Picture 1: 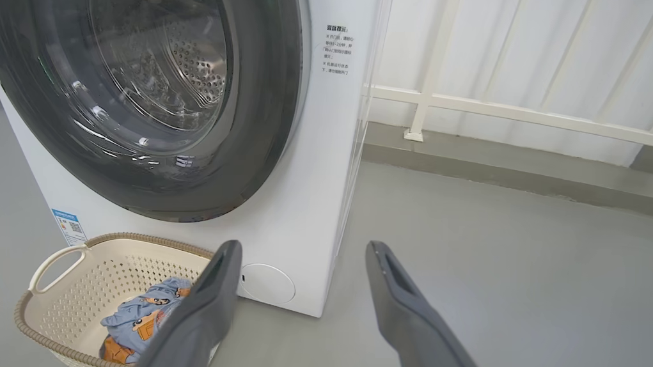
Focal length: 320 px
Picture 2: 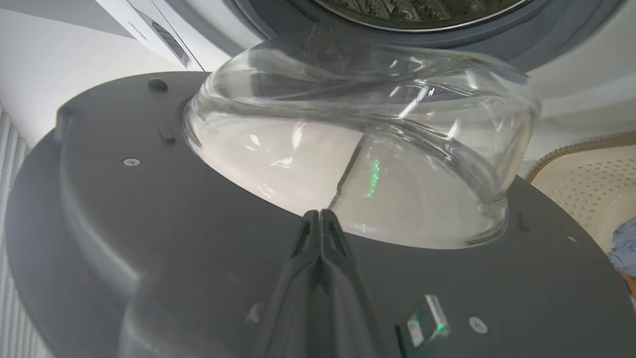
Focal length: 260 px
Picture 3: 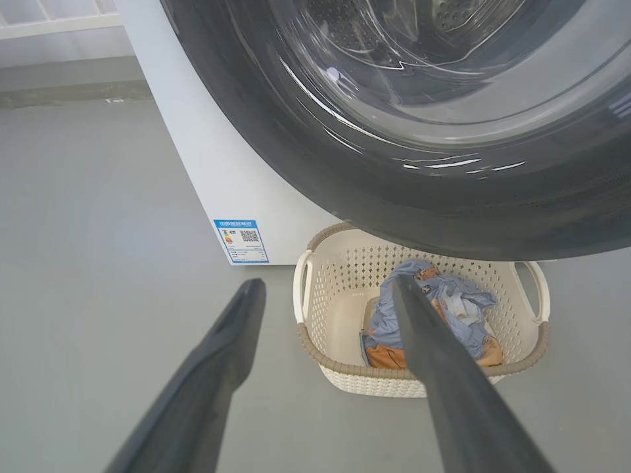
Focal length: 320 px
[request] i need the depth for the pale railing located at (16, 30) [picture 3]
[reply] 105.0 centimetres.
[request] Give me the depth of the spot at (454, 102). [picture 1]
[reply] 112.3 centimetres.
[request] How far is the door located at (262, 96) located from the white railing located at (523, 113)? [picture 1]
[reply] 104.5 centimetres.
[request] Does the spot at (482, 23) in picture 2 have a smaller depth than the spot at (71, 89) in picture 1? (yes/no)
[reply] Yes.
